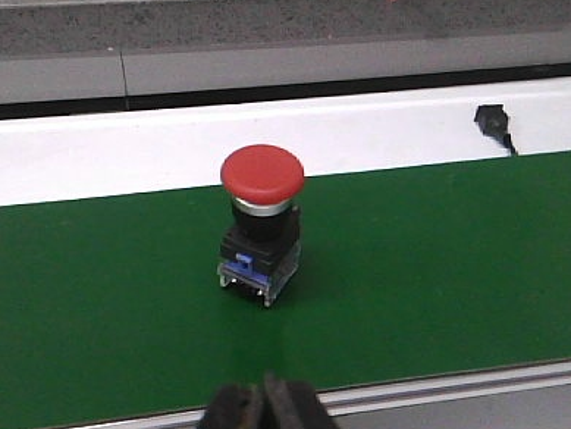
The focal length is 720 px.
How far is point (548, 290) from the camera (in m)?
0.37
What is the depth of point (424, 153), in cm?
55.9
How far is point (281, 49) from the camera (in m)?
0.57
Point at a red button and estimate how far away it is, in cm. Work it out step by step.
Position in the image: (262, 174)
Opposite edges: (220, 174), (303, 174)
Size in pixels = 303 − 220 = 83 px
True size ≈ 3.5 cm
Distance = focal length × true size / size in pixels = 720 × 3.5 / 83 = 30.4 cm
